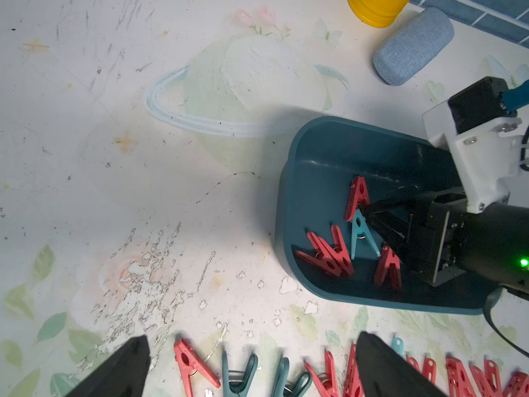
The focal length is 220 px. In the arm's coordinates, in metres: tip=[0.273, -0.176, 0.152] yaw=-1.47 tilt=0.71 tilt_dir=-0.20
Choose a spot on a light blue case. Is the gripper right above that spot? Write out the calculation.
Light blue case: pixel (418, 42)
Going straight down, the gripper lands at: (218, 293)
Error right in the picture ≈ 0.269 m
Error up in the picture ≈ 0.312 m
Picture right, in the arm's axes = (cos(yaw), sin(yaw)) = (cos(-1.47), sin(-1.47)) = (0.101, -0.995)
Picture up, in the arm's axes = (-sin(yaw), cos(yaw)) = (0.995, 0.101)
Move = error right × picture right + error up × picture up = 0.269 × (0.101, -0.995) + 0.312 × (0.995, 0.101) = (0.338, -0.236) m
Target = tip + move = (0.273, -0.176) + (0.338, -0.236) = (0.611, -0.412) m
Distance to move = √(0.338² + (-0.236)²) = 0.412 m
Lined up (within 0.02 m)? 0.412 ≥ 0.02, so no
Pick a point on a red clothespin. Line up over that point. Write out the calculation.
Red clothespin: pixel (191, 364)
Going straight down, the gripper lands at: (218, 293)
Error right in the picture ≈ -0.024 m
Error up in the picture ≈ -0.058 m
Picture right, in the arm's axes = (cos(yaw), sin(yaw)) = (cos(-1.47), sin(-1.47)) = (0.101, -0.995)
Picture up, in the arm's axes = (-sin(yaw), cos(yaw)) = (0.995, 0.101)
Move = error right × picture right + error up × picture up = -0.024 × (0.101, -0.995) + (-0.058) × (0.995, 0.101) = (-0.060, 0.018) m
Target = tip + move = (0.273, -0.176) + (-0.060, 0.018) = (0.213, -0.158) m
Distance to move = √((-0.060)² + 0.018²) = 0.063 m
Lined up already (within 0.02 m)? 0.063 ≥ 0.02, so no
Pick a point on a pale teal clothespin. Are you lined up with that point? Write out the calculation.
Pale teal clothespin: pixel (359, 225)
Going straight down, the gripper lands at: (218, 293)
Error right in the picture ≈ 0.170 m
Error up in the picture ≈ 0.069 m
Picture right, in the arm's axes = (cos(yaw), sin(yaw)) = (cos(-1.47), sin(-1.47)) = (0.101, -0.995)
Picture up, in the arm's axes = (-sin(yaw), cos(yaw)) = (0.995, 0.101)
Move = error right × picture right + error up × picture up = 0.170 × (0.101, -0.995) + 0.069 × (0.995, 0.101) = (0.086, -0.162) m
Target = tip + move = (0.273, -0.176) + (0.086, -0.162) = (0.359, -0.338) m
Distance to move = √(0.086² + (-0.162)²) = 0.183 m
Lined up (within 0.02 m)? 0.183 ≥ 0.02, so no
